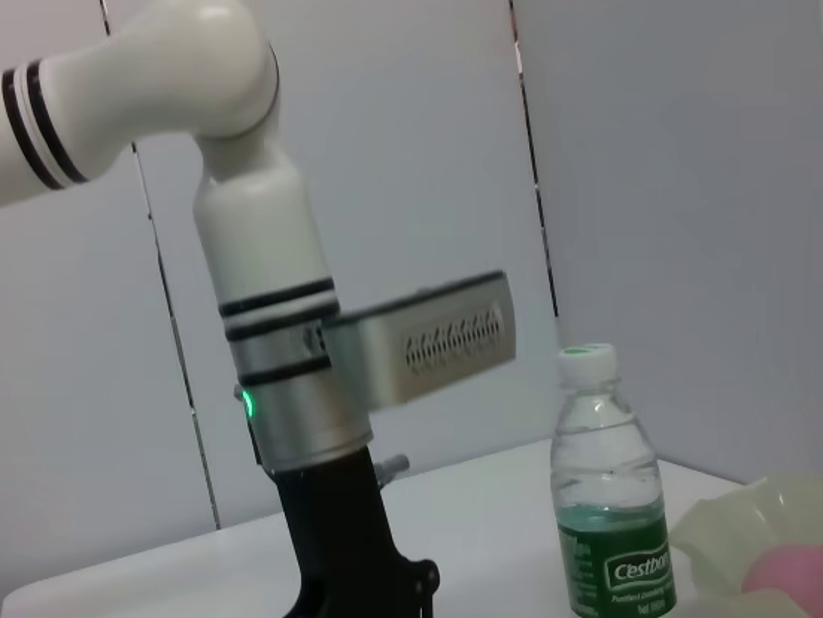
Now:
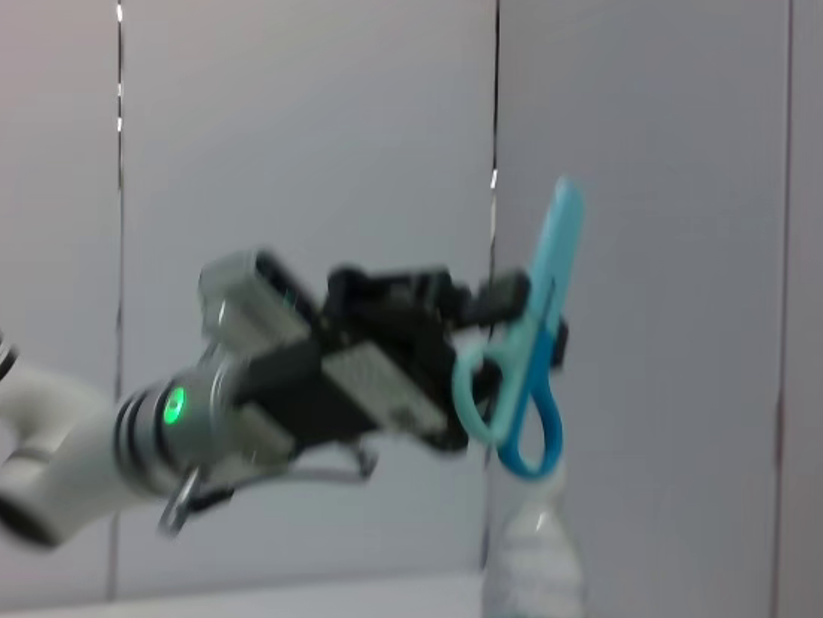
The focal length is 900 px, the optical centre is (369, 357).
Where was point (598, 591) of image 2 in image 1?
[688, 440]
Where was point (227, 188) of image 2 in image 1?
hidden
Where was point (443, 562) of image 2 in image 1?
[531, 433]
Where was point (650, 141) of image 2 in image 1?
out of view
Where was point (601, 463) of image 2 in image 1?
[671, 311]
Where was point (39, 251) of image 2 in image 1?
[68, 212]
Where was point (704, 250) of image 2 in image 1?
[744, 67]
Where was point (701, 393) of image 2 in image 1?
[763, 223]
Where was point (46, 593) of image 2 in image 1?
[157, 532]
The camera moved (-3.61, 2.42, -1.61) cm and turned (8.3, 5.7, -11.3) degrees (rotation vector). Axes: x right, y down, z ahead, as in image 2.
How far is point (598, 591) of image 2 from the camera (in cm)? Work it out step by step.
Same point in image 1: (688, 440)
Lens distortion: small
Corrected for the turn = (688, 440) rotated by (-8.3, -5.7, 11.3) degrees = (563, 622)
Disparity in x = 563 - 598 = -35 px
Pixels from centre = 563 - 369 = 194 px
Depth = (focal length · move right - pixels from centre · move ahead) / disparity = (900 · (-3.61) - 194 · (-1.61)) / (-35) = (-3249 - (-312.34)) / (-35) = -2936.66 / (-35) = 83.9 cm
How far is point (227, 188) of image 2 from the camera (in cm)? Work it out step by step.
Same point in image 1: hidden, so can't triangulate
Depth ≈ 90.5 cm
